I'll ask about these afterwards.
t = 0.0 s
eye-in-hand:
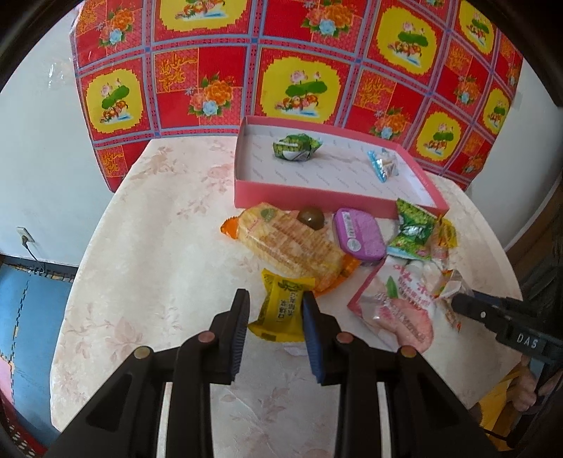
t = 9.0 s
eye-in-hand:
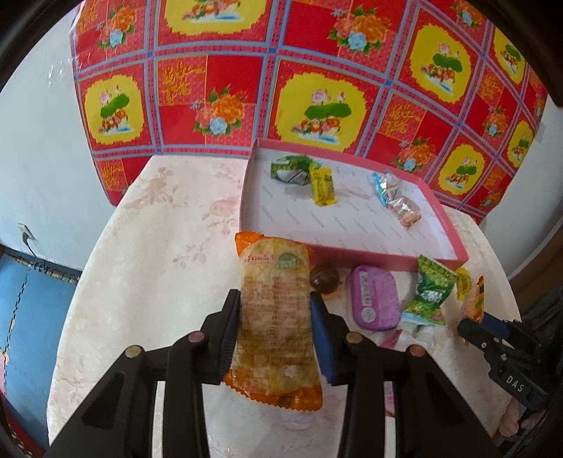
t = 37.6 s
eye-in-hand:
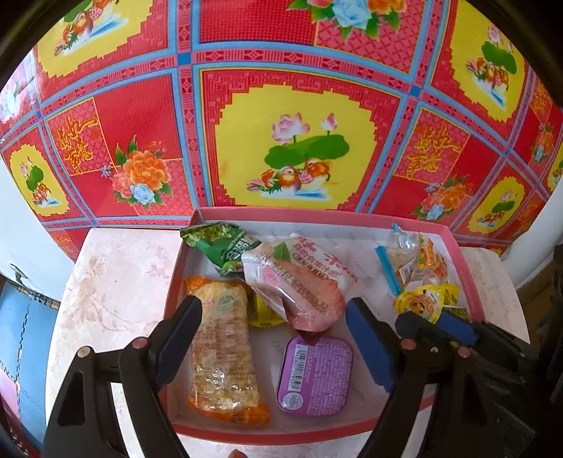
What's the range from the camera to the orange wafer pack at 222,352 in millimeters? 117
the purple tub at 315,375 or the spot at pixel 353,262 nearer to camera purple tub at 315,375
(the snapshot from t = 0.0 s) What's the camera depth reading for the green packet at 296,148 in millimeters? 240
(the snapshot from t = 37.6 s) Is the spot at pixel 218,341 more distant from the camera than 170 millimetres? no
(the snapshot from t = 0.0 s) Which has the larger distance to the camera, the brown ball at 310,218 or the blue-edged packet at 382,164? blue-edged packet
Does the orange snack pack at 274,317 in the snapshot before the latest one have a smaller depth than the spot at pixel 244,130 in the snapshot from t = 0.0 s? yes
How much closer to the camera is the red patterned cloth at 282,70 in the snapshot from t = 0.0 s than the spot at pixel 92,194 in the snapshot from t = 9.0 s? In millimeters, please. 84
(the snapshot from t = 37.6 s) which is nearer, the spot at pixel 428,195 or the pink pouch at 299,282 pink pouch at 299,282
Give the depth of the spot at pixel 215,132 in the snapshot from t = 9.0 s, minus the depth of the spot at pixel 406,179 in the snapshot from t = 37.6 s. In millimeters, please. 97
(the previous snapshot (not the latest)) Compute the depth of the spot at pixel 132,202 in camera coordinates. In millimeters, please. 196
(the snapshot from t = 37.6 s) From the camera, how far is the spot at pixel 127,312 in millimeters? 143
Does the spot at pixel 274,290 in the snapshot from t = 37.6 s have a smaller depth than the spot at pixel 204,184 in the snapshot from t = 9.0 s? yes
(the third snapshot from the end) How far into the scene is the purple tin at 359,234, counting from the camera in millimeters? 181
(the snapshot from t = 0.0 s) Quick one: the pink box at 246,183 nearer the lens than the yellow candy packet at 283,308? no
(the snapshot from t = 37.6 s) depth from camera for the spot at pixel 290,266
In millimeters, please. 130
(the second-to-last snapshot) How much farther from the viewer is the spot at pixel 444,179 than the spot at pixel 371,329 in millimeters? 146
